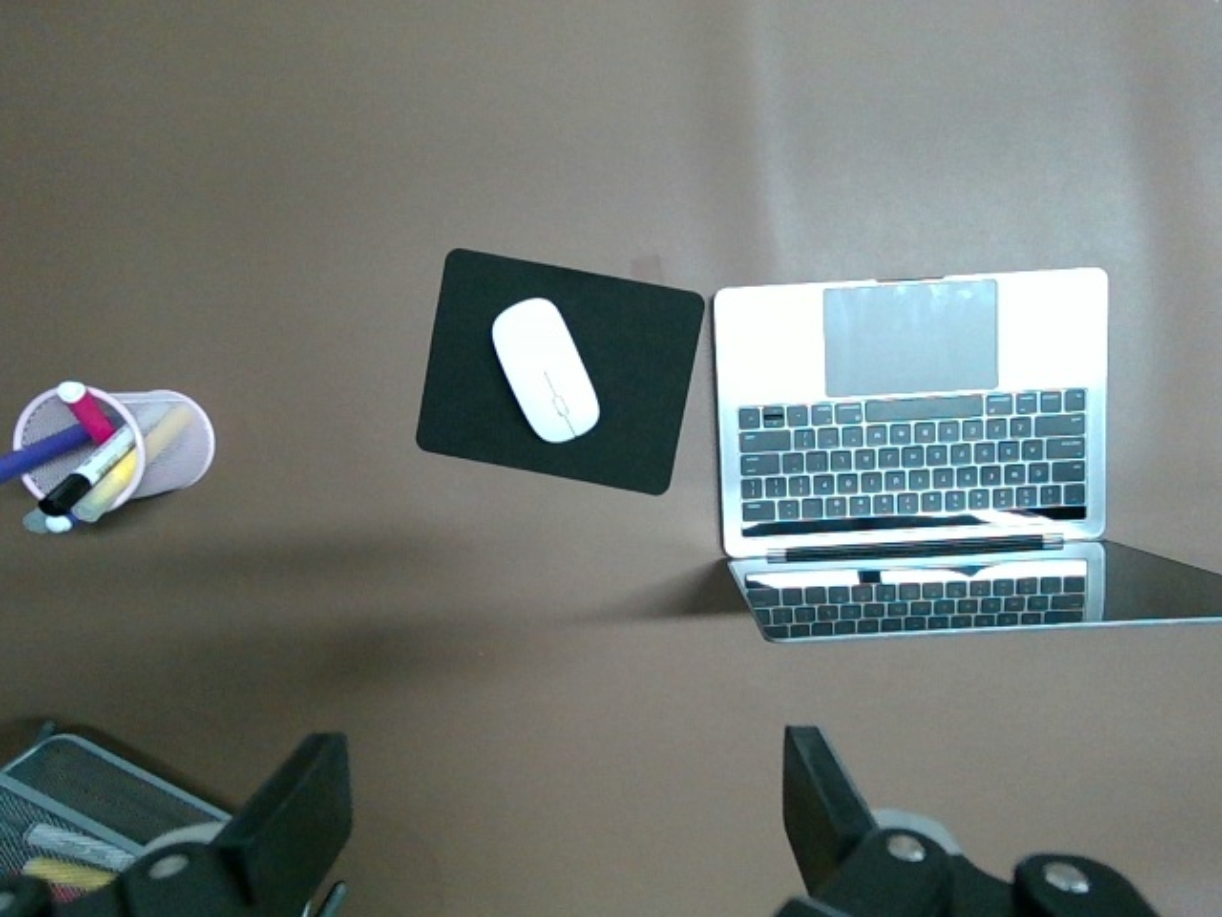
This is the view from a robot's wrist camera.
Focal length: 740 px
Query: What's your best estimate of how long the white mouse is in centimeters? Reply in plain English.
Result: The span of the white mouse along its longest direction is 11.1 centimetres.
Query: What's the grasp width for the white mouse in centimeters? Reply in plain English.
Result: The width of the white mouse is 5.8 centimetres.
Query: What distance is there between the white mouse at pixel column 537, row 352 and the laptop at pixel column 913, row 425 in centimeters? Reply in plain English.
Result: The 3D distance between the white mouse at pixel column 537, row 352 and the laptop at pixel column 913, row 425 comes to 29.8 centimetres.
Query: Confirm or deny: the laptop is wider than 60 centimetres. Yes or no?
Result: No
